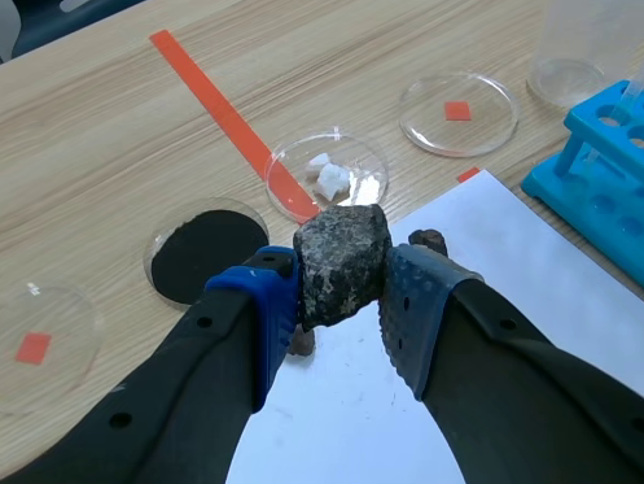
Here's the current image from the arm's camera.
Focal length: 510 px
Which is closest to the camera between the rough grey-black mineral at [340, 264] and the surface at [242, 139]? -> the rough grey-black mineral at [340, 264]
Please identify which of the surface at [183, 69] and the surface at [284, 178] is nearest the camera. -> the surface at [284, 178]
Distance of the surface at [511, 131] from the lens (inches)? -> approximately 15.5 in
distance camera the surface at [483, 212]
In inches, please. -> approximately 13.9 in
Measure how far the surface at [242, 139] and the rough grey-black mineral at [340, 264] are from each other. In inches, please. -> approximately 11.3 in
